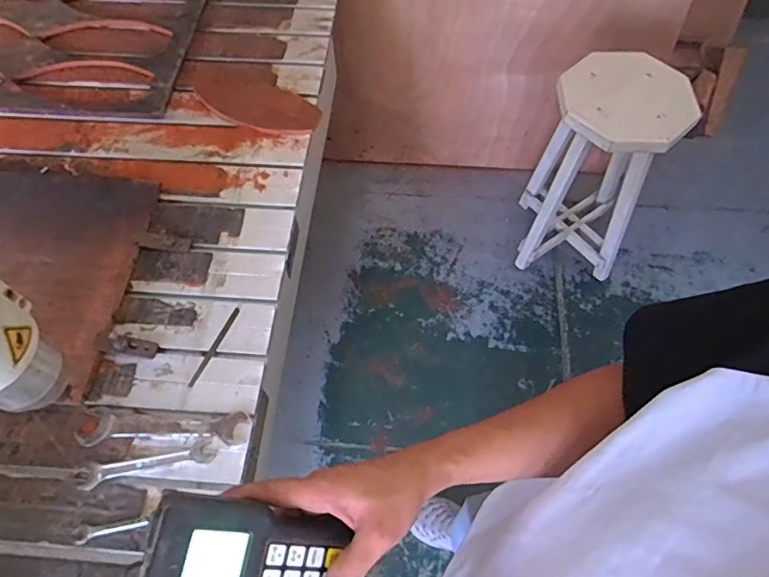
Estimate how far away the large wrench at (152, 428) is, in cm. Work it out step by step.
Edges: (76, 428), (251, 423)
Physical size across the line of sight ≈ 25.9 cm
Size in the image = √((251 − 76)² + (428 − 423)²) = 175 px
Focal length ≈ 530 px
Depth = focal length × physical size / size in the image = 530 × 25.9 / 175 = 78.4 cm
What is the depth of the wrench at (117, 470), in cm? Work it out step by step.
Edges: (75, 479), (215, 446)
Physical size across the line of sight ≈ 21.0 cm
Size in the image = √((215 − 75)² + (479 − 446)²) = 144 px
Depth = focal length × physical size / size in the image = 530 × 21.0 / 144 = 77.3 cm
